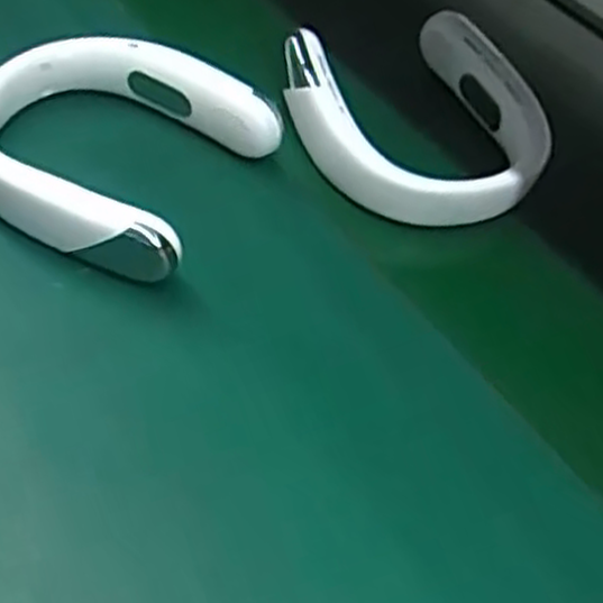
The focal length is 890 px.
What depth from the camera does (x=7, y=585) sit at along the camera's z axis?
1.519 feet

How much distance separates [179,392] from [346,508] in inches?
4.85

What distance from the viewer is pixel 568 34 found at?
6.519ft

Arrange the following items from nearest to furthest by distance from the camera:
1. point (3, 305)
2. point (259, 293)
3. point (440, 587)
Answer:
point (440, 587) → point (3, 305) → point (259, 293)

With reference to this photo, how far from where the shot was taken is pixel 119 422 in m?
0.529

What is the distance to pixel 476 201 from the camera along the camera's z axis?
68.9 cm

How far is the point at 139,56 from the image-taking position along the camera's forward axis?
2.232 ft

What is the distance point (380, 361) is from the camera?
0.603 meters

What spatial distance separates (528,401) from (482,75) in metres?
0.280

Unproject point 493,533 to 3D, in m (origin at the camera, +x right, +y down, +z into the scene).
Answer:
(0.108, 0.133, 0.523)

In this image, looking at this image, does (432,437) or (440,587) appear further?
(432,437)

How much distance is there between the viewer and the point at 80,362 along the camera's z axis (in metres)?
0.553

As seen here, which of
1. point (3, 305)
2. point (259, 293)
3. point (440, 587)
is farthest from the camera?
point (259, 293)

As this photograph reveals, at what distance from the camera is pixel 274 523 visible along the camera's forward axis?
0.506 meters

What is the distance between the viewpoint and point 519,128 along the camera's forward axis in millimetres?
710

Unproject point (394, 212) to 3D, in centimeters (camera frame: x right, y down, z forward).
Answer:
(7.0, -6.8, 69.3)

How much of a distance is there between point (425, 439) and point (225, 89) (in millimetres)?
291

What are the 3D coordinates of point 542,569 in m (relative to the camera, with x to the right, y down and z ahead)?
(0.132, 0.149, 0.510)

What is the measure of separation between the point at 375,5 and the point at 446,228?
157.1 cm

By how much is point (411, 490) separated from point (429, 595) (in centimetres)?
6.6

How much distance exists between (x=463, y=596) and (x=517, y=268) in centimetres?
27.4

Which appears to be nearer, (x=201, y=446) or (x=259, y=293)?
(x=201, y=446)

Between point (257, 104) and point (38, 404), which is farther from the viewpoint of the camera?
point (257, 104)
